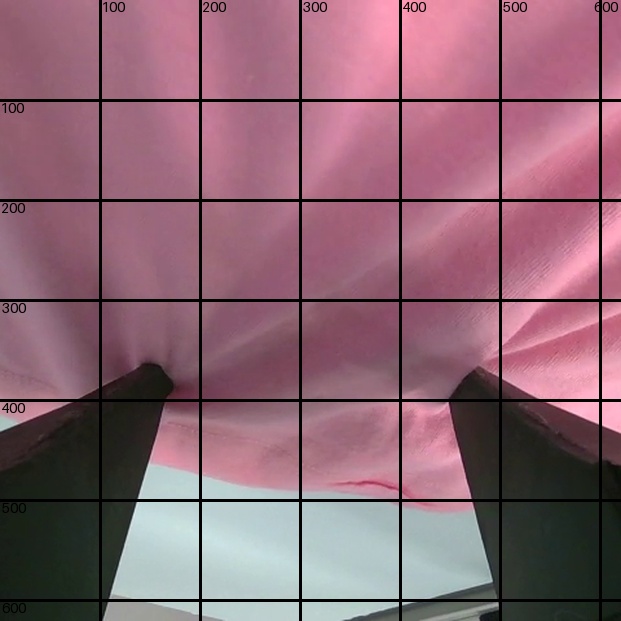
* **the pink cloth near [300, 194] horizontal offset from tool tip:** 0.1 cm to the right.
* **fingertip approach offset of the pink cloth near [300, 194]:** 1.7 cm.
